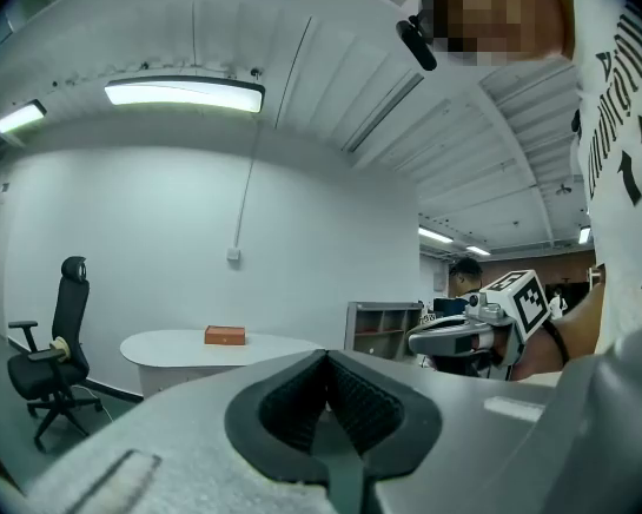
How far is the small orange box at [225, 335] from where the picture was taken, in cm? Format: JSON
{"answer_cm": 96}

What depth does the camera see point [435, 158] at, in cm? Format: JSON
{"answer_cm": 173}

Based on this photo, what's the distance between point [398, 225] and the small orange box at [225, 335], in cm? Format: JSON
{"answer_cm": 202}

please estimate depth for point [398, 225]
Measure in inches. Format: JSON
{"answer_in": 79}

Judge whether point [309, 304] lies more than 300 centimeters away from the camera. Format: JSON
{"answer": false}

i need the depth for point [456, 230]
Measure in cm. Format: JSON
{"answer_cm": 369}

